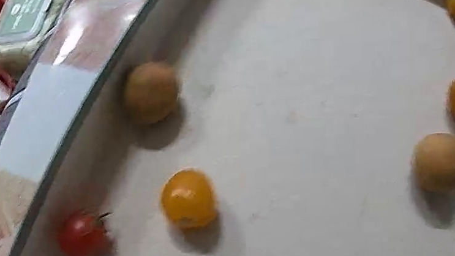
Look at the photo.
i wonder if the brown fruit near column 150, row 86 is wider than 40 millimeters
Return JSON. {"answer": false}
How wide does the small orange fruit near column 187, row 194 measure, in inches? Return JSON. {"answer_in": 0.8}
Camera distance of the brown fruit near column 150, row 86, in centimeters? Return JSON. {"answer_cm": 14.6}
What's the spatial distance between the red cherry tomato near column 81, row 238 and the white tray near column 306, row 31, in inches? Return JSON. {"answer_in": 5.6}
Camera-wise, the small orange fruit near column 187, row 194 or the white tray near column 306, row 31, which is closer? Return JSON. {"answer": "small orange fruit"}
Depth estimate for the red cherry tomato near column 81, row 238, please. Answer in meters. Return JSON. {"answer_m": 0.137}
